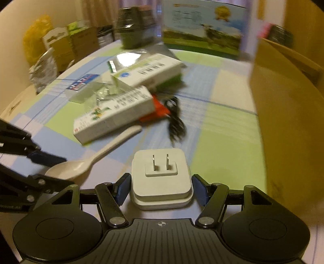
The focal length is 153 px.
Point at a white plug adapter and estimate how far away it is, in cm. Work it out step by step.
Location: (161, 178)
Edges: (131, 181), (191, 177)
Size in the image = sqrt((191 - 131)^2 + (181 - 177)^2) = 60 px
Actual size: about 5.1 cm
Distance = focal length * actual size / size in the image = 153 * 5.1 / 60 = 13.0 cm
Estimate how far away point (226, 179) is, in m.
0.171
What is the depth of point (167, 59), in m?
0.269
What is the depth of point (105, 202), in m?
0.071
